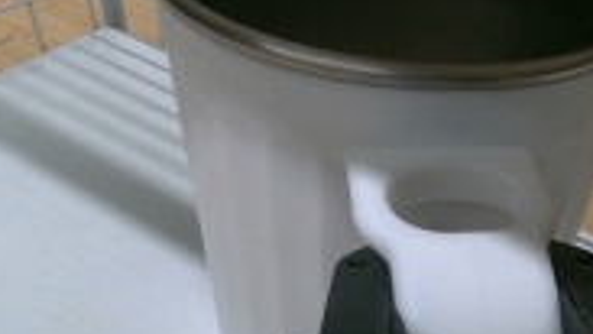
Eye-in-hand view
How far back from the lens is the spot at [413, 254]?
~7.8cm.

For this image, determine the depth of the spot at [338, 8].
~17.6cm.

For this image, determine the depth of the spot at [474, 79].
~8.0cm.

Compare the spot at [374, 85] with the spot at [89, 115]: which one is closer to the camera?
The spot at [374, 85].

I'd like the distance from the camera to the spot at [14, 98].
~28.1cm.

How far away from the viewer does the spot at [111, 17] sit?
~33.0cm.

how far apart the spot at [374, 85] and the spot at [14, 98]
~22.9cm.

